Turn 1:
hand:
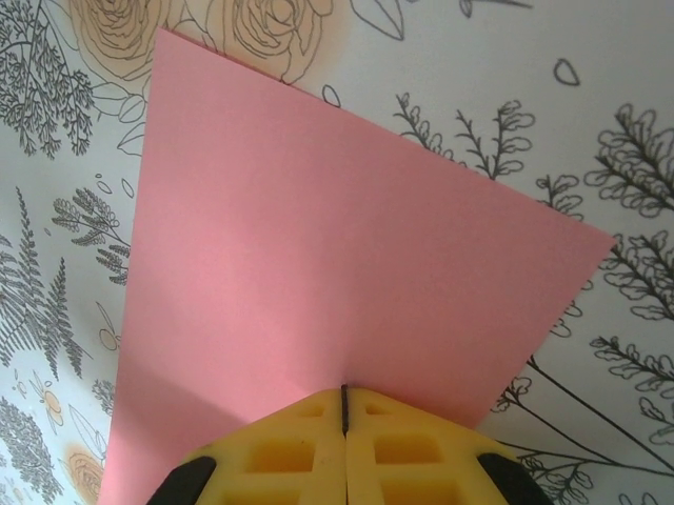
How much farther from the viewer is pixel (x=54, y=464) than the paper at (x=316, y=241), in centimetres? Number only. 11
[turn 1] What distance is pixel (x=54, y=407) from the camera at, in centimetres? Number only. 17
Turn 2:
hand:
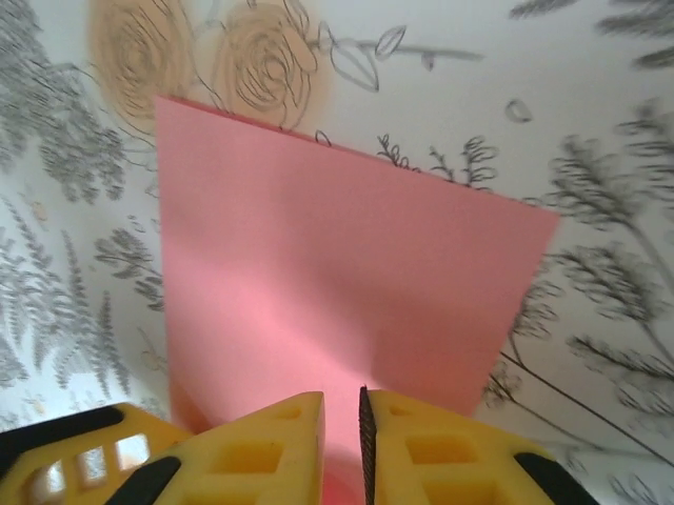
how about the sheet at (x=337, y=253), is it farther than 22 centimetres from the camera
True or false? false
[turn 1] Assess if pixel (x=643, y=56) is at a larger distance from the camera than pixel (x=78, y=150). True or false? false
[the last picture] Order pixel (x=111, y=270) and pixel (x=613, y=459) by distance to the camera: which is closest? pixel (x=613, y=459)
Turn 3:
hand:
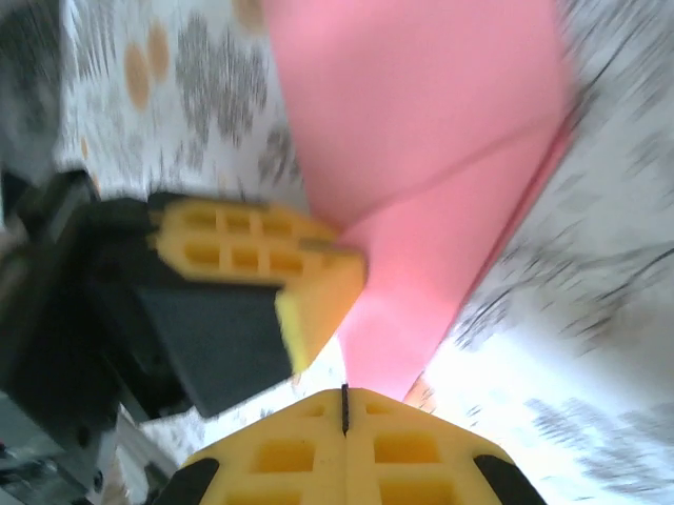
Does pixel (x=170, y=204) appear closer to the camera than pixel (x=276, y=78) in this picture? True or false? true
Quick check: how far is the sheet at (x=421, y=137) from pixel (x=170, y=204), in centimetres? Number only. 8
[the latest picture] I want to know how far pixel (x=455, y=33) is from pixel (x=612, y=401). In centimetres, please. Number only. 10
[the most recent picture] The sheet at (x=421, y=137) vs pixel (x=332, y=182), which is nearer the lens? sheet at (x=421, y=137)
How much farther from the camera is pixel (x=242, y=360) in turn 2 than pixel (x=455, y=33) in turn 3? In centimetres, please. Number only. 2
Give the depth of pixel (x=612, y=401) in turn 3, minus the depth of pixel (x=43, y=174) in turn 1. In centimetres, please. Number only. -3
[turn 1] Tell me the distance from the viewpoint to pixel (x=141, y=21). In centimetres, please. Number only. 9
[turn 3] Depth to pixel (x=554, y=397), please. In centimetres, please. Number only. 10
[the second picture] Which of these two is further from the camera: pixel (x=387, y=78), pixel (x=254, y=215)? pixel (x=254, y=215)
